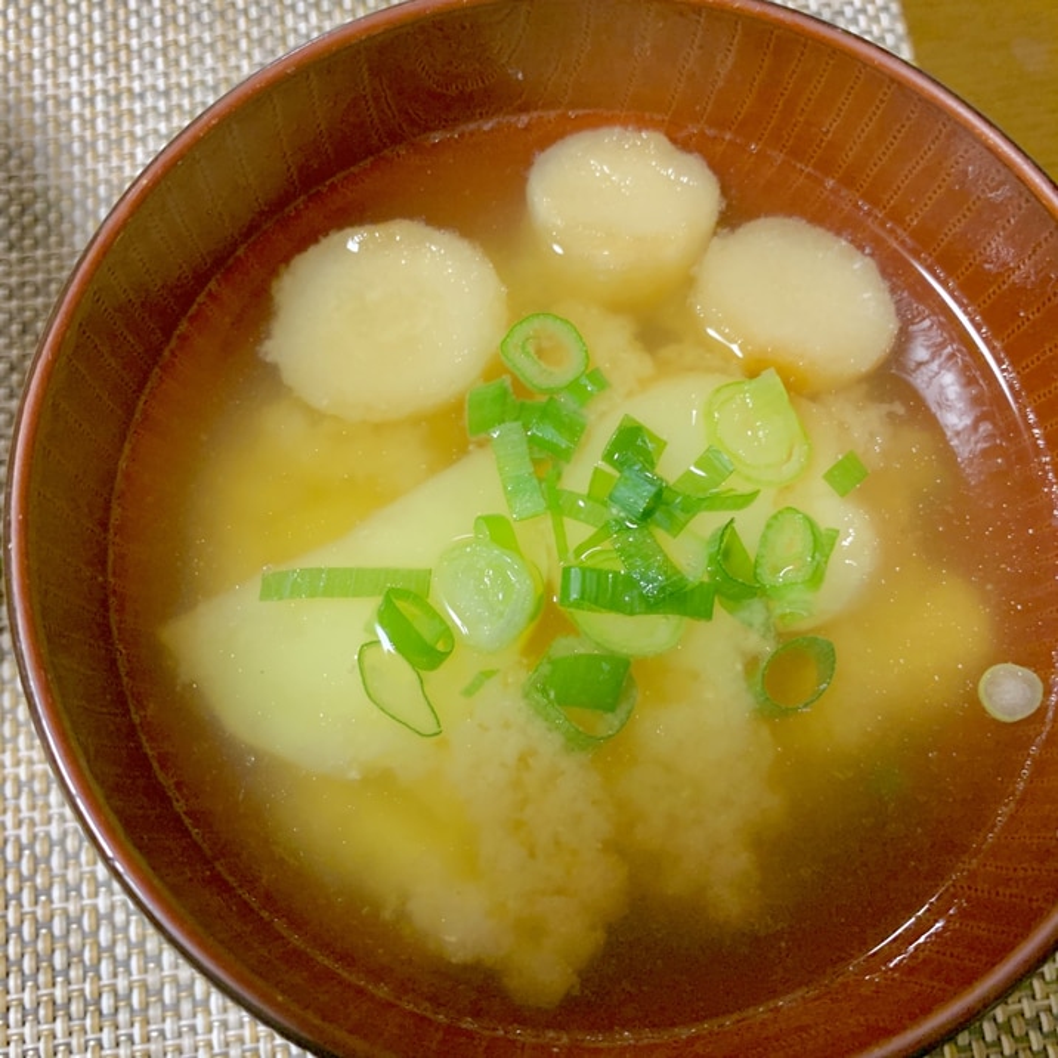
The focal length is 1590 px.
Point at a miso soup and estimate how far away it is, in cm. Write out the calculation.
Pixel: (696, 751)
Edge pixels: (113, 537), (1036, 721)
Span in pixels = sqrt((1036 - 113)^2 + (721 - 537)^2) = 941 px
True span: about 9.9 cm
Depth = focal length * true span / span in pixels = 1590 * 9.9 / 941 = 16.7 cm
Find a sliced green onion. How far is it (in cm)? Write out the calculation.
Pixel: (339, 582)
Edge pixels: (260, 587), (429, 578)
Span in pixels = sqrt((429 - 260)^2 + (587 - 578)^2) = 169 px
True span: about 1.7 cm
Depth = focal length * true span / span in pixels = 1590 * 1.7 / 169 = 16.0 cm
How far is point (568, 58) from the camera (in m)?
0.178
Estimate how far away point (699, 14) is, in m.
0.169
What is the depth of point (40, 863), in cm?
16.8
